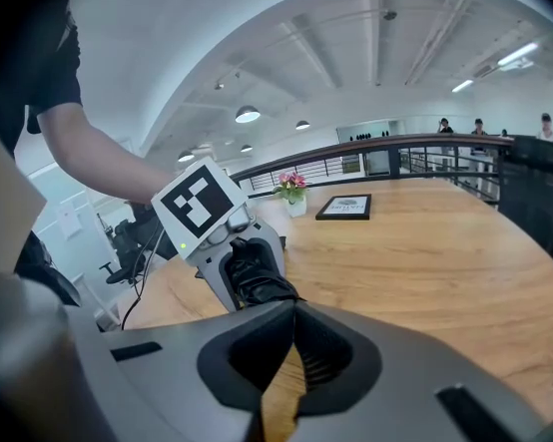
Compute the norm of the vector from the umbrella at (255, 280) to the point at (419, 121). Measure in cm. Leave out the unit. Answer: 724.7
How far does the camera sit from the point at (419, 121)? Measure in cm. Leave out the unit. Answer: 353.4
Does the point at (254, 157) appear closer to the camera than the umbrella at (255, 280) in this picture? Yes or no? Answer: no
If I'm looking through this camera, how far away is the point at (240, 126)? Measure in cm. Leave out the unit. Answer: 525.8
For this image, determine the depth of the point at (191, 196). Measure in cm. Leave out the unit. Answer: 12.9
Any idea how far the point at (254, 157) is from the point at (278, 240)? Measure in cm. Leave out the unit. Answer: 720.3
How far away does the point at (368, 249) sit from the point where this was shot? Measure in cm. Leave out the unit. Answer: 24.3
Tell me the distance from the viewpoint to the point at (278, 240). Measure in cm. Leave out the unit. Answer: 21.8
